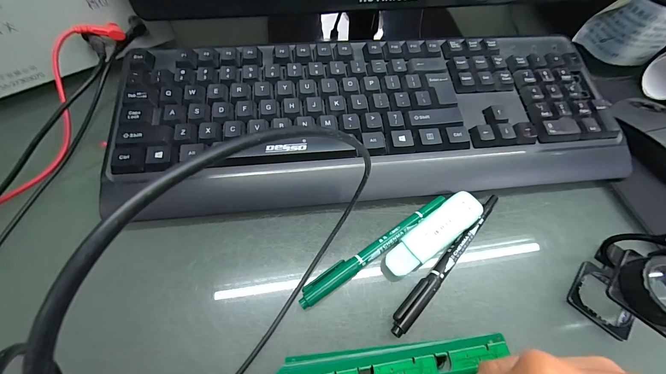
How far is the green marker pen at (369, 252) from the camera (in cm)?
21.5
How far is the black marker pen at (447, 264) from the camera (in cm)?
21.3
